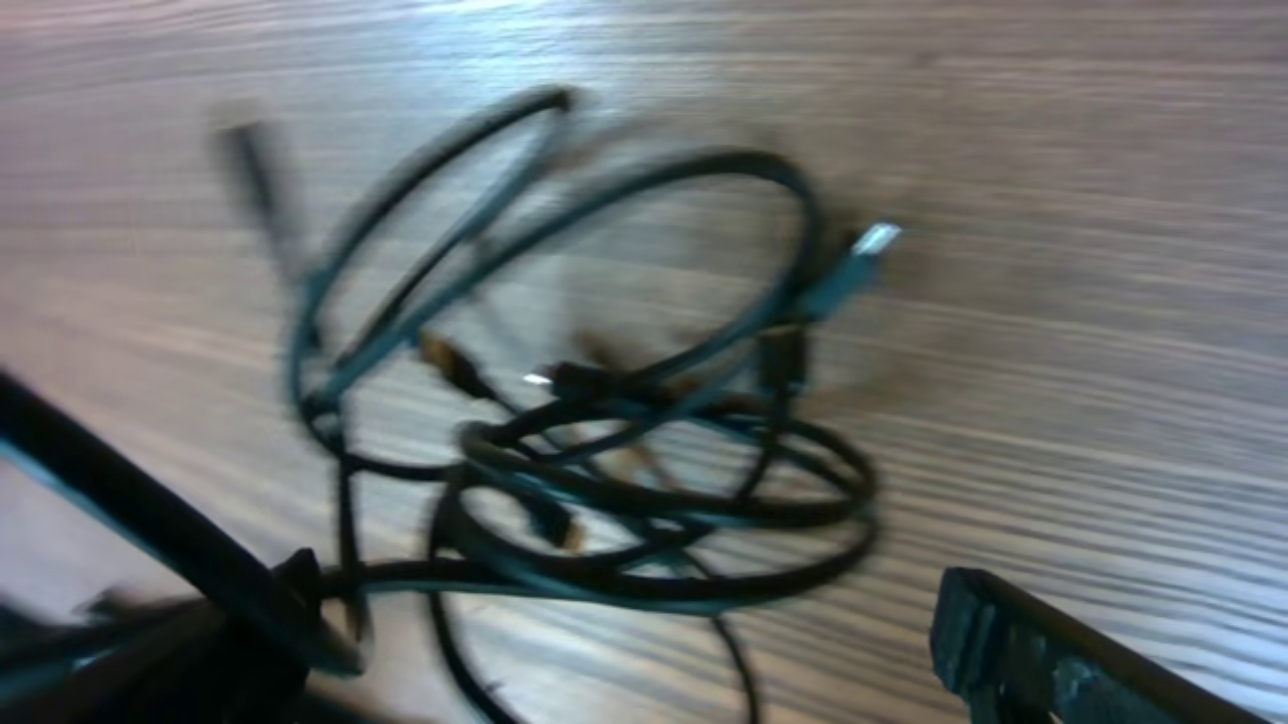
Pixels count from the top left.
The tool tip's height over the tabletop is 12.8 centimeters.
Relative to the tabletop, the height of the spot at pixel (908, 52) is 0.0 centimeters.
